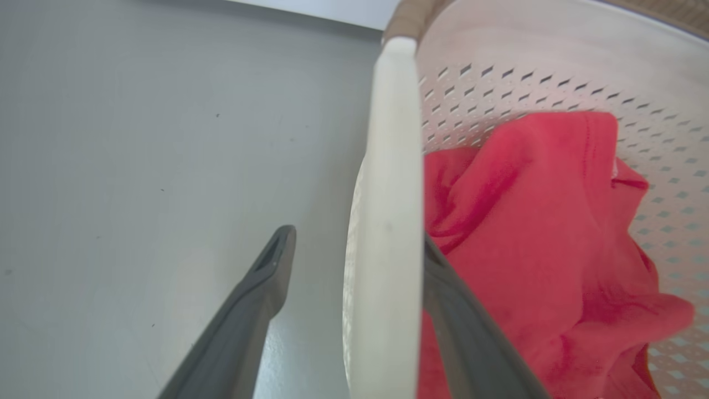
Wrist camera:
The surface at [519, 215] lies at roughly 133 mm from the camera.
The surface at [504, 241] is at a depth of 131 mm.
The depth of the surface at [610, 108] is 148 mm.
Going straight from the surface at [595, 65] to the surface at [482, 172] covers 74 mm.
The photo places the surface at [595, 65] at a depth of 127 mm.
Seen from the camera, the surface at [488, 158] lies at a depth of 146 mm.
